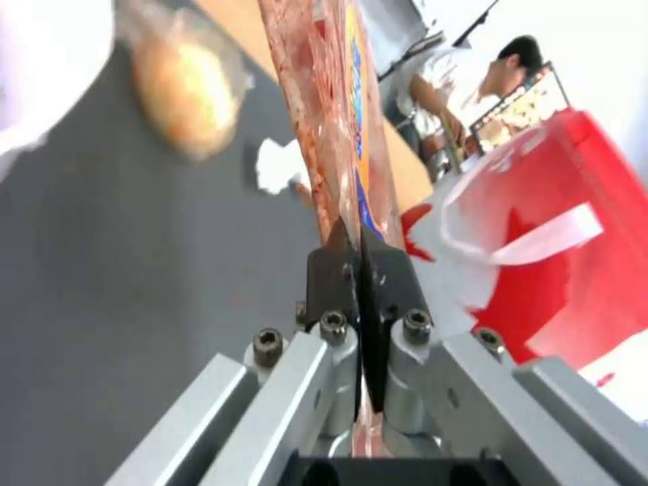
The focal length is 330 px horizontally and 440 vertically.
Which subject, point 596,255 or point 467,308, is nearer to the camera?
point 596,255

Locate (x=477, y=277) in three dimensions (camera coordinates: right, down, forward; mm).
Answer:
(178, 30, 378)

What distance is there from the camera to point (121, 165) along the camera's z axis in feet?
0.721

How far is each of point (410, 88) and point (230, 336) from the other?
191.4 centimetres

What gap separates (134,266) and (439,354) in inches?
7.50

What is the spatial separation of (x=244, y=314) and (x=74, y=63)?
6.64 inches

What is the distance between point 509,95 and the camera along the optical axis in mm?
1396

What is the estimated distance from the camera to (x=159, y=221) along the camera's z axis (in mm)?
227

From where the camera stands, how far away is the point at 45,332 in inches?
6.18

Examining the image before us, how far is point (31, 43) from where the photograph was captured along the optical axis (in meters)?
0.133

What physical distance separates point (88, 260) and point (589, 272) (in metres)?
0.401

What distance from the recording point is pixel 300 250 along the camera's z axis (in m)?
0.343

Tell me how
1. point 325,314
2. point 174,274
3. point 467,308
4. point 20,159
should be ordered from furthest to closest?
point 467,308 > point 174,274 > point 20,159 > point 325,314

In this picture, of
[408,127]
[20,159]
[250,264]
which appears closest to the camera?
[20,159]

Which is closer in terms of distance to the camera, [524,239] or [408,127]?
[524,239]

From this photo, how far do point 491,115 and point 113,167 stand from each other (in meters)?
1.529

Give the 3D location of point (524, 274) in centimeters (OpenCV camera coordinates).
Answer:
(20.8, 2.5, 33.6)

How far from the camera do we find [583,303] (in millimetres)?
307

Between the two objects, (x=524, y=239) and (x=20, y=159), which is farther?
(x=524, y=239)

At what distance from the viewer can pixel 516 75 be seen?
5.750 ft

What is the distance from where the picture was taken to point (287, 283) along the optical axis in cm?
31.1

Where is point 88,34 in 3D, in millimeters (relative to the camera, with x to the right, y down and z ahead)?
(-97, -64, 131)

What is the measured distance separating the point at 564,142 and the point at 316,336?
0.346 meters
